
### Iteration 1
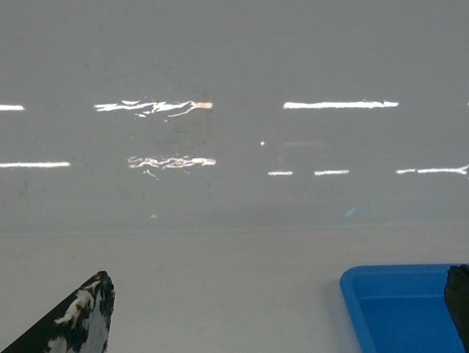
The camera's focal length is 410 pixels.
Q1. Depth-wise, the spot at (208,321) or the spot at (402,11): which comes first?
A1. spot at (208,321)

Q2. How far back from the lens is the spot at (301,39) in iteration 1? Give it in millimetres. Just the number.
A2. 589

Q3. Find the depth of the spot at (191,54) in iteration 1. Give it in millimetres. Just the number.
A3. 587


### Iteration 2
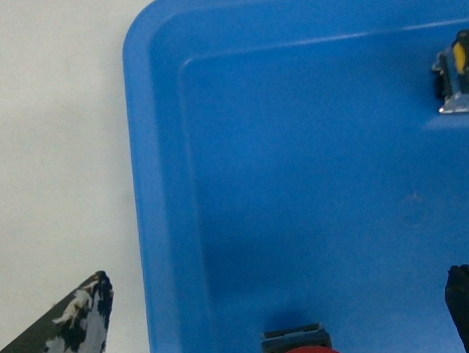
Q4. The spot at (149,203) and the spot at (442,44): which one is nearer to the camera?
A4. spot at (149,203)

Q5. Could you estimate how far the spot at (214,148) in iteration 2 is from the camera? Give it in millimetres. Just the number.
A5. 227


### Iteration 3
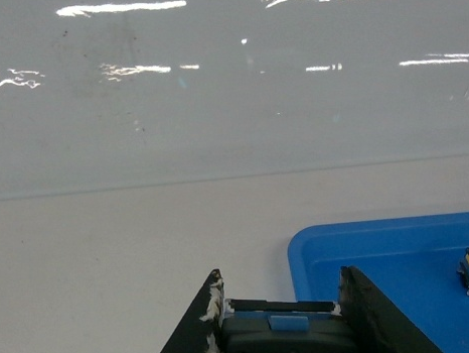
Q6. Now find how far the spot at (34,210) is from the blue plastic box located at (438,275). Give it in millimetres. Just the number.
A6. 478

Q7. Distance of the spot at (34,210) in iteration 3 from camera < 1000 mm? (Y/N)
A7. Y

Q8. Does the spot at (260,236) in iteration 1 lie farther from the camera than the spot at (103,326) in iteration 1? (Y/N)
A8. Y

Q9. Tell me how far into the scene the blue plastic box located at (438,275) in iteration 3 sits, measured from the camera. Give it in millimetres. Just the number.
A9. 396

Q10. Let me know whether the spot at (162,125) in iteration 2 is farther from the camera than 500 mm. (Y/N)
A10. N

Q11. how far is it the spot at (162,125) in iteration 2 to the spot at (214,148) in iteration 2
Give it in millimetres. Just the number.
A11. 33

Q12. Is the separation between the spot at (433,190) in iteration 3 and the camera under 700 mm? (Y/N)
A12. Y

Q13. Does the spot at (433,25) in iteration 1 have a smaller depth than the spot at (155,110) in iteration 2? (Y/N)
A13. N

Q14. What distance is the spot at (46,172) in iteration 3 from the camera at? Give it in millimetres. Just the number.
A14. 539

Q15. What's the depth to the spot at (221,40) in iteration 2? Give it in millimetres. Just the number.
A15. 235

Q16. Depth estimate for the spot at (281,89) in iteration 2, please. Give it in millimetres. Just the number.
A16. 235

